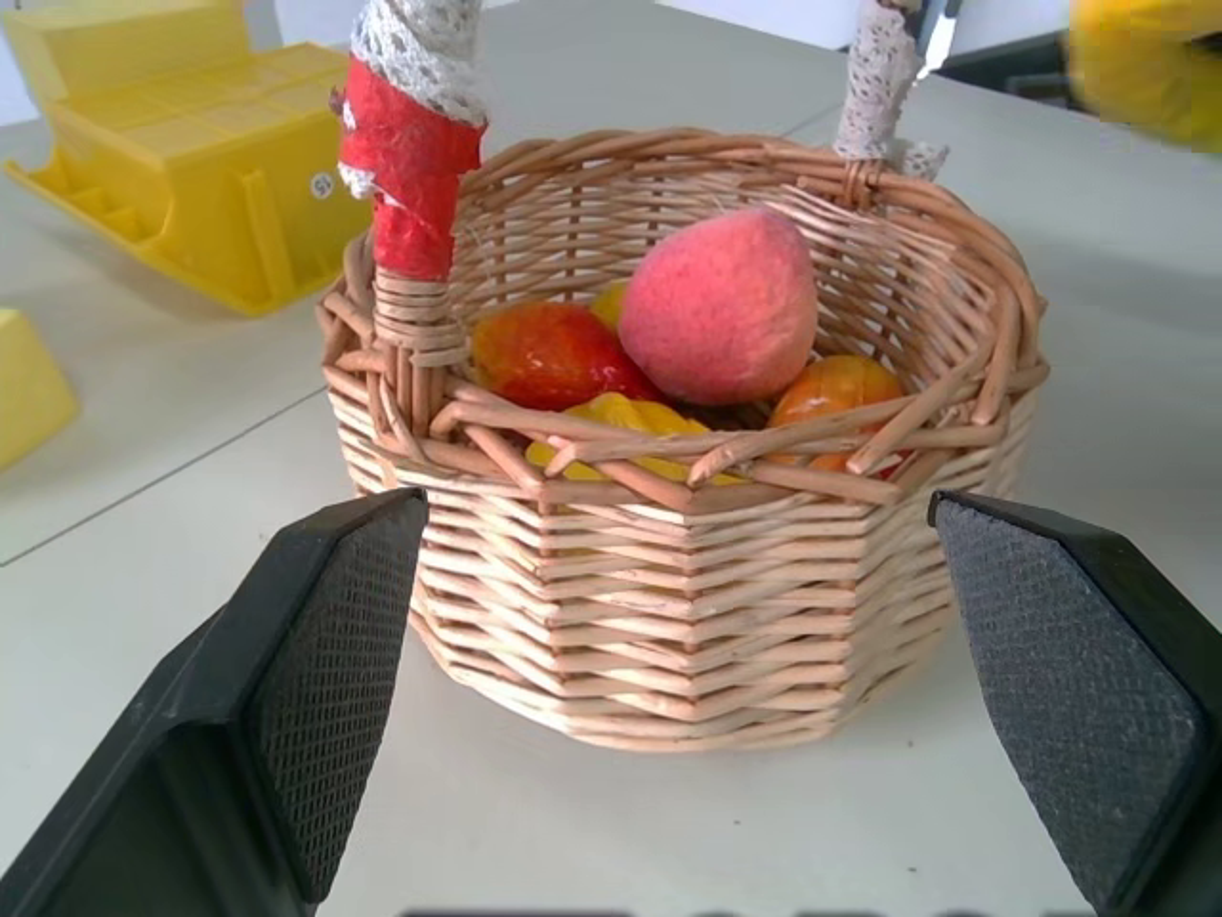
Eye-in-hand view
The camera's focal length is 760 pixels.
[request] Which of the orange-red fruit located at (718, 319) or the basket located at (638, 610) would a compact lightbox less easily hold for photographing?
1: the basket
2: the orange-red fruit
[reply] 1
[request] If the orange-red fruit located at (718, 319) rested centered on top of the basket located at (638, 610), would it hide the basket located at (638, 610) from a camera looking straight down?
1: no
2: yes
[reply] 1
